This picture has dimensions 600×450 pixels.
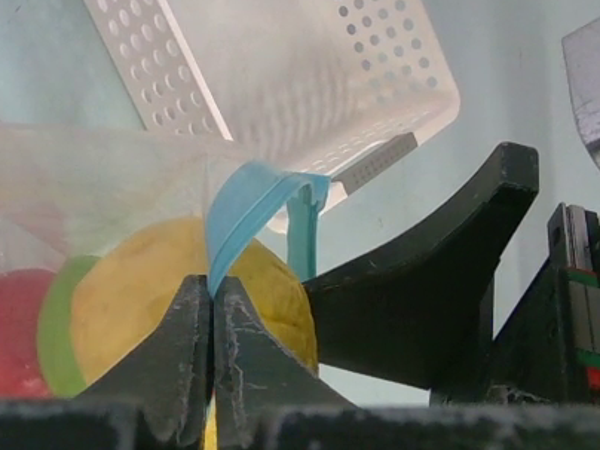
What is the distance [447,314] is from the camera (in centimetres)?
21.2

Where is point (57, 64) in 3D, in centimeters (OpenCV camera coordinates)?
(-14.3, -9.5, 36.0)

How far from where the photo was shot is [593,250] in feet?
0.561

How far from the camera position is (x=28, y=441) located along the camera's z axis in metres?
0.032

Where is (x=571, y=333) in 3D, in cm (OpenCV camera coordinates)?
(5.9, 2.4, 14.9)

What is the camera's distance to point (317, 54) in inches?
19.68

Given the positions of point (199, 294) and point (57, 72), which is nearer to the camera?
point (199, 294)

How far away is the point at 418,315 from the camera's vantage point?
0.214 metres

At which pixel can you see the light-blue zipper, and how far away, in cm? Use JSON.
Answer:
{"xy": [248, 205], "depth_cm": 14.8}

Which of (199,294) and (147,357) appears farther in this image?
(199,294)

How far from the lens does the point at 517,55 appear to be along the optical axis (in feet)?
2.293

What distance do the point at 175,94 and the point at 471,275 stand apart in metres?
0.208

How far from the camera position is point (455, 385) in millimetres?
213

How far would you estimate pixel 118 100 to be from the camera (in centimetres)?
38.4

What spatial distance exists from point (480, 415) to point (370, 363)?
0.202 meters

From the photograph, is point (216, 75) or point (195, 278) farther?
point (216, 75)

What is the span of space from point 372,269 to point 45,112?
0.235 m

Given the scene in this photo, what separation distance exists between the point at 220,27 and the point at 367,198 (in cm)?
17.8
